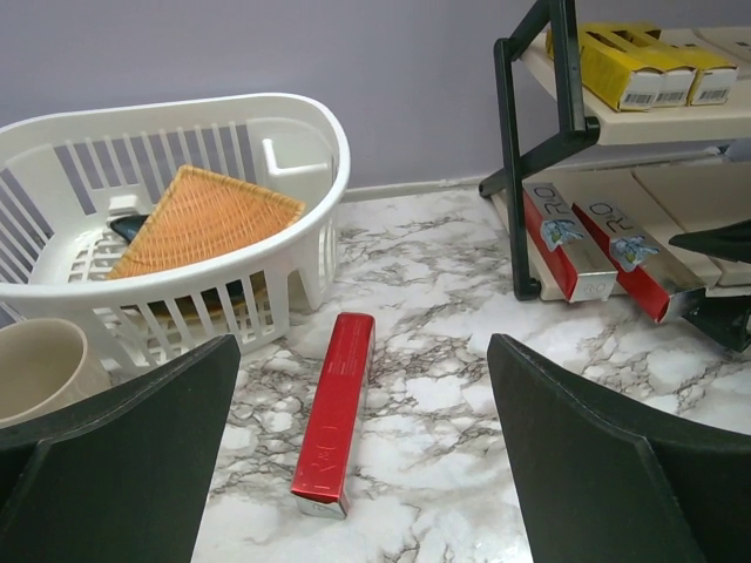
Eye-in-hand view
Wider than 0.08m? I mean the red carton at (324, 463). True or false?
false
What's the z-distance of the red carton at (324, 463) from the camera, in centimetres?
37.3
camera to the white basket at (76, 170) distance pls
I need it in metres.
0.585
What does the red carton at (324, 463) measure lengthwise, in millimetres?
190
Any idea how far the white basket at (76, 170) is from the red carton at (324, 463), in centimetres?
50.0
